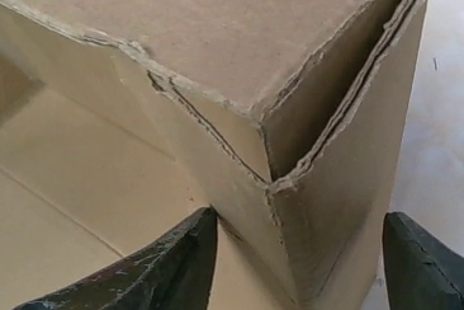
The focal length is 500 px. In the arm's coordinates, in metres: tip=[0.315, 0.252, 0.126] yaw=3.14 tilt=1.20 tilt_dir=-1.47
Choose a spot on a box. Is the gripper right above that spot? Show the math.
Box: at (162, 45)
Spot straight below the gripper: (350, 266)
Offset right in the image ≈ -0.007 m
Offset up in the image ≈ 0.022 m
Image right, in the arm's axes = (cos(yaw), sin(yaw)) = (cos(3.14), sin(3.14)) = (-1.000, 0.002)
Image up, in the arm's axes = (-sin(yaw), cos(yaw)) = (-0.002, -1.000)
Move = offset right × image right + offset up × image up = -0.007 × (-1.000, 0.002) + 0.022 × (-0.002, -1.000) = (0.007, -0.022) m
New position = tip + move = (0.315, 0.252) + (0.007, -0.022) = (0.322, 0.230) m
Distance to move = √(0.007² + (-0.022)²) = 0.023 m
Lined up (within 0.02 m)? 0.023 ≥ 0.02, so no
